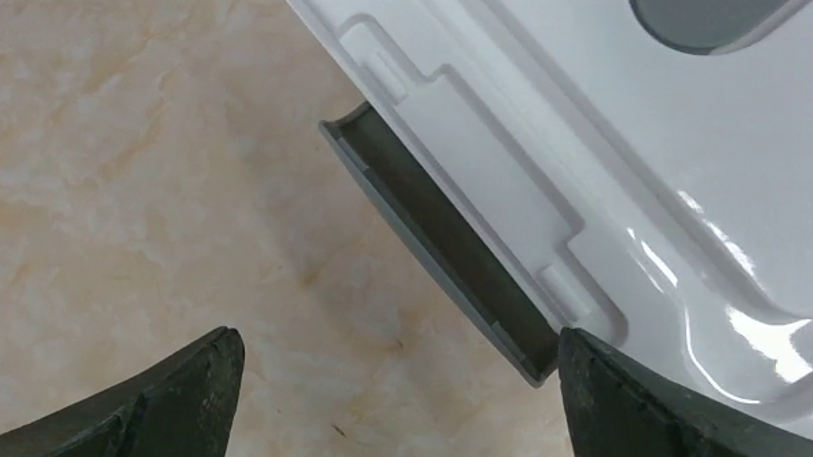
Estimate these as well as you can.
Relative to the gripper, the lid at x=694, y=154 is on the right.
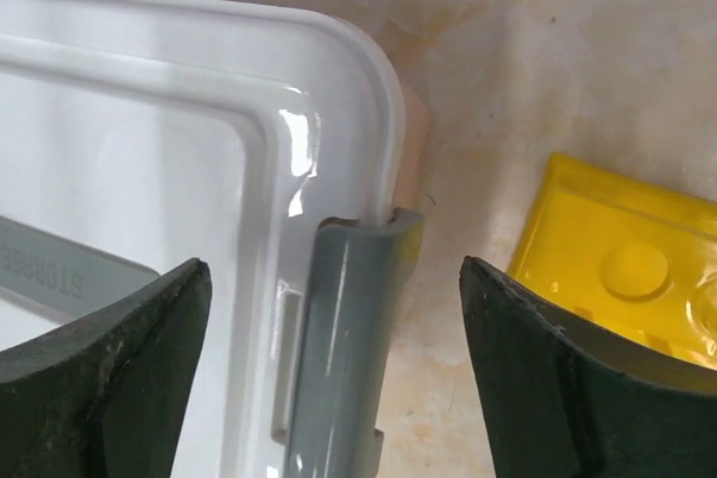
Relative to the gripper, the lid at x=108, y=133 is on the left.
